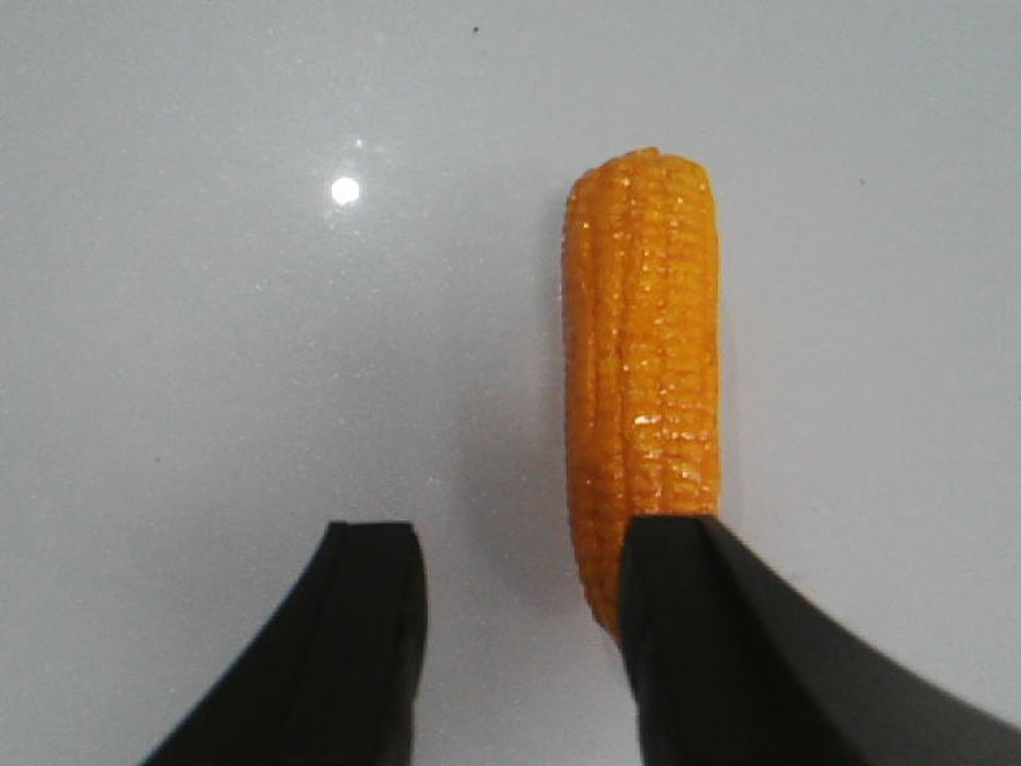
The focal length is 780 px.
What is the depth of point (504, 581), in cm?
22.5
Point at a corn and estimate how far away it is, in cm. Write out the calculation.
Position in the image: (640, 227)
Opposite edges: (567, 392), (717, 390)
Size in pixels = sqrt((717 - 567)**2 + (392 - 390)**2) = 150 px
Real size ~ 3.8 cm
Depth = focal length * real size / size in pixels = 780 * 3.8 / 150 = 19.8 cm
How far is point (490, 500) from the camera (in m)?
0.232
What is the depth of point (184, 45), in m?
0.283
